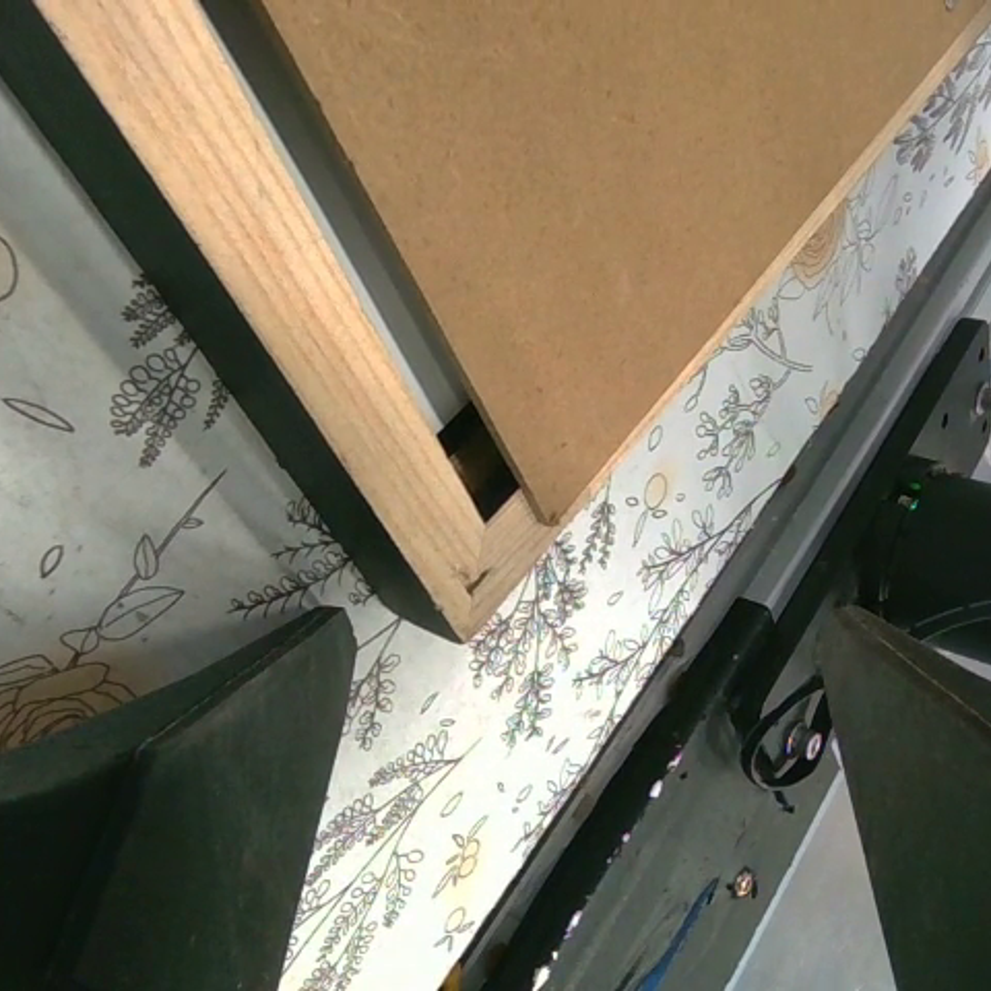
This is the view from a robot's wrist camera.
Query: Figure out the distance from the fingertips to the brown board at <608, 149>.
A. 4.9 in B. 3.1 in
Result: B.
